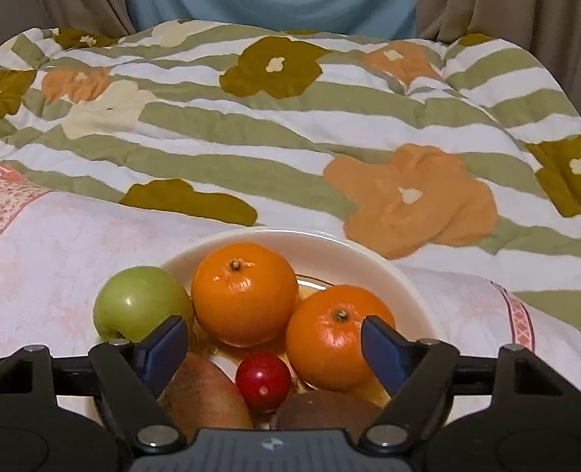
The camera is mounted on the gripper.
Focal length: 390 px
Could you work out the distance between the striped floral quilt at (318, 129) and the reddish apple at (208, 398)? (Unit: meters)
0.619 m
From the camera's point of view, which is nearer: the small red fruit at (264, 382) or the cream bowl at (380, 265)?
The small red fruit
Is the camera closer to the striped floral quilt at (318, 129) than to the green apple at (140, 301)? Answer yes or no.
No
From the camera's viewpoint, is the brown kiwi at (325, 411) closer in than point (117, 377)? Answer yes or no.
No
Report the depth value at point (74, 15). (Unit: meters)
1.241 m
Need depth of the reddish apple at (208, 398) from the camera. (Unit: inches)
5.6 in
